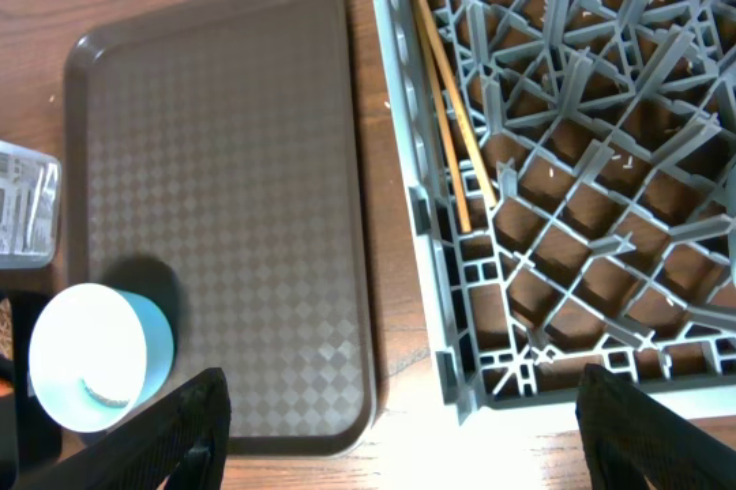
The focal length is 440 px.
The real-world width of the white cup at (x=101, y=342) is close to 12 cm.
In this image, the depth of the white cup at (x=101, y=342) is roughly 40 cm.
